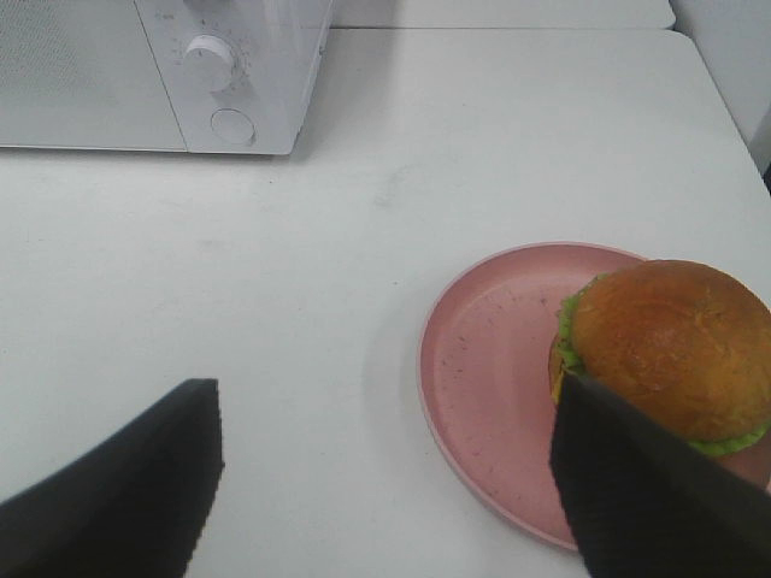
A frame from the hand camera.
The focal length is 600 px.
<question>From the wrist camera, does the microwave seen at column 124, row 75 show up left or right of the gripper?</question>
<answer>left</answer>
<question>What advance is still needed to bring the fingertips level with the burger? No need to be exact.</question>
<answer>159 mm</answer>
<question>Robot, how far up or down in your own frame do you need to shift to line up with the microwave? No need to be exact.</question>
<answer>42 mm up</answer>
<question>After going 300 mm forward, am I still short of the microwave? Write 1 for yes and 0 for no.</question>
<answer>1</answer>
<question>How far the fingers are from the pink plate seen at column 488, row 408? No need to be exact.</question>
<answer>277 mm</answer>
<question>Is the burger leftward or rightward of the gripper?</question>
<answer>right</answer>
